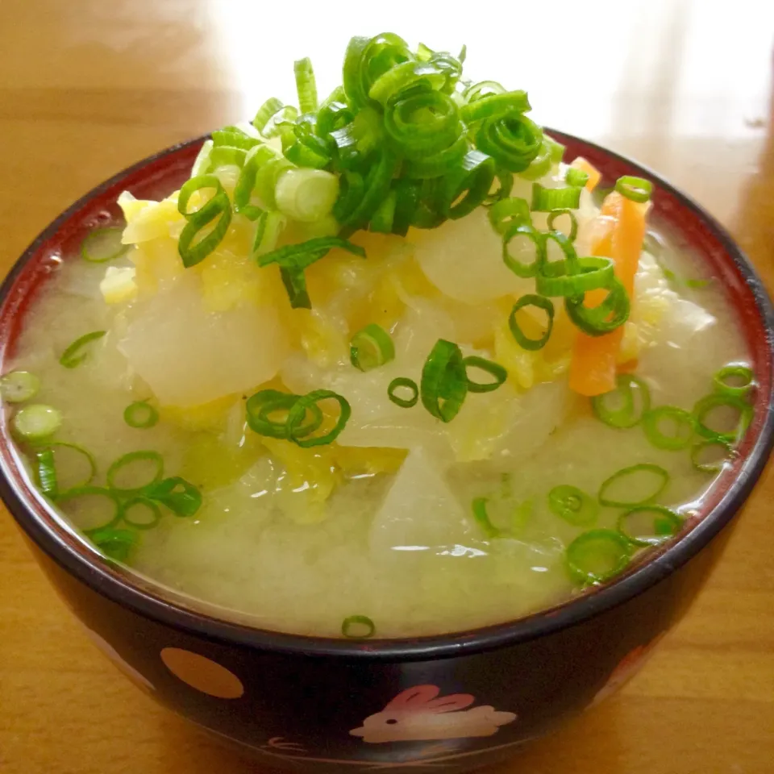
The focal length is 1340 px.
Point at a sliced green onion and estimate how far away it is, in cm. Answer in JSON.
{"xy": [202, 220], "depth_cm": 19.9}
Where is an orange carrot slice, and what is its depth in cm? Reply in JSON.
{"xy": [626, 262], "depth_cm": 21.1}
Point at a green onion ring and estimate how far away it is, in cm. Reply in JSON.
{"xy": [443, 380], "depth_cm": 19.2}
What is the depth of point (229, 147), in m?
0.21
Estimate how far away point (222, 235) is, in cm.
20.0
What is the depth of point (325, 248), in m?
0.20
